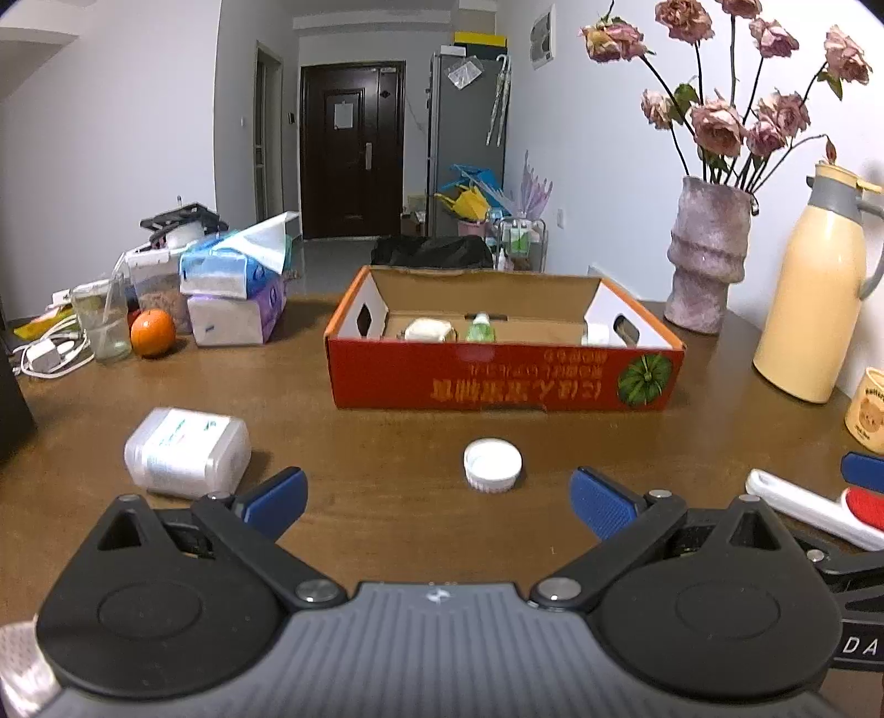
If the photo is revealed on screen with an upward wipe, which of the orange at (154,327) or the white cap at (492,462) shows up first?
the white cap
Which way should the gripper drift, left or right, to bump into the orange at (154,327)?
left
Is pulling the white cap at (492,462) to the right in the photo a way to move it away from the orange at (154,327)?
yes
Does reaching the white cap at (492,462) with the camera take a longer move than reaching the orange at (154,327)?
no
Is the sign of range_to(the orange at (154,327)) minus range_to(the white cap at (492,462)) negative or positive?
positive
